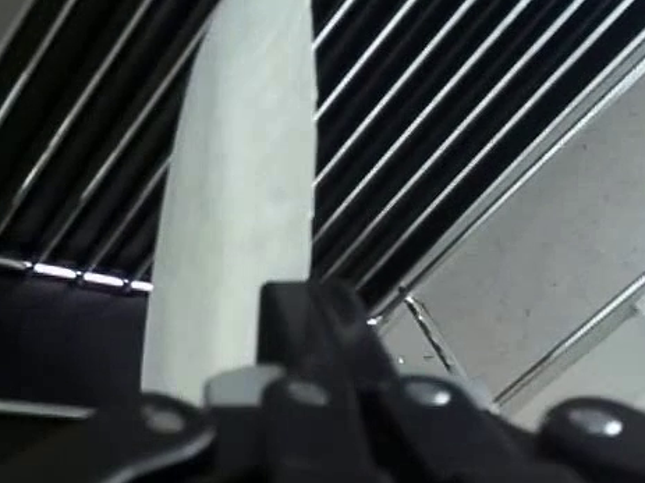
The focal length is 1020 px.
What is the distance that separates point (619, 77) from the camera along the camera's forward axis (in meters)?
0.484

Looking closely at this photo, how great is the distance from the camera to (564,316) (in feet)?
2.198

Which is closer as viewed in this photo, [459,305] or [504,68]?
[504,68]

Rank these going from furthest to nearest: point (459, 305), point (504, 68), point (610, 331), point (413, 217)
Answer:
point (459, 305) > point (610, 331) > point (413, 217) > point (504, 68)

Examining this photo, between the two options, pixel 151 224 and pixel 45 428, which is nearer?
pixel 45 428

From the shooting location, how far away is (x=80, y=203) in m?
0.384

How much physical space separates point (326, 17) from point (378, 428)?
26.9 cm

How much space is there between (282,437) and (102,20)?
24.4 centimetres

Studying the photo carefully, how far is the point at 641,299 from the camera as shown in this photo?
2.086 ft

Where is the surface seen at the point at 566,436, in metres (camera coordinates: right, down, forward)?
(0.027, 0.022, 0.126)

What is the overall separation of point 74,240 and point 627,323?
365 mm

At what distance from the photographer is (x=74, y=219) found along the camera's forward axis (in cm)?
38.8

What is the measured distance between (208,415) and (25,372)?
0.256 meters

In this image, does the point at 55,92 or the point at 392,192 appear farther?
the point at 392,192

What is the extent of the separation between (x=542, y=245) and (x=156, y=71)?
1.261ft

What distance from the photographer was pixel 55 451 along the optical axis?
0.360ft

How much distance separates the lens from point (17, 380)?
13.79 inches

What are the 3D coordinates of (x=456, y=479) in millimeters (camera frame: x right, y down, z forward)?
(13, 24, 109)

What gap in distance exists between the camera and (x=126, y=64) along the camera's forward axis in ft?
1.134

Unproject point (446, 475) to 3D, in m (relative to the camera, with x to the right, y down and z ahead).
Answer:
(0.012, 0.024, 0.111)

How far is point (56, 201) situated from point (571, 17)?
219 millimetres

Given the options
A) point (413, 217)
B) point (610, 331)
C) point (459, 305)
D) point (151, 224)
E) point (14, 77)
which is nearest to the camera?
point (14, 77)

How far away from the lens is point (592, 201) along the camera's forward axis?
0.662 meters
